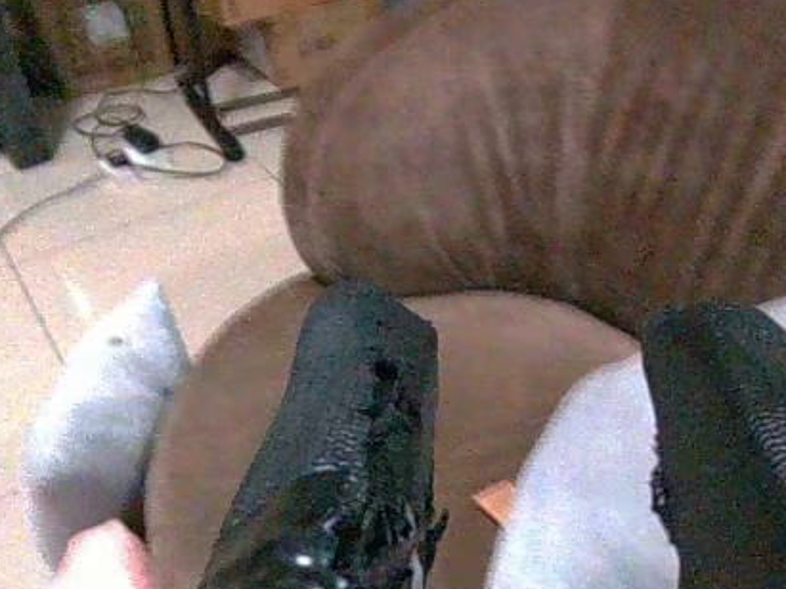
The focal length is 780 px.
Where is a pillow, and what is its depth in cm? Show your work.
Location: (94, 427)
Edges: (49, 565), (149, 282)
Span in pixels = √((149 − 49)² + (565 − 282)²) = 300 px
True span ≈ 29.4 cm
Depth = focal length × true span ÷ span in pixels = 780 × 29.4 ÷ 300 = 76.4 cm
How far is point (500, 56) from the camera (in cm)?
77.2
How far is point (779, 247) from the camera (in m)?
0.669
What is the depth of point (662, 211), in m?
0.739
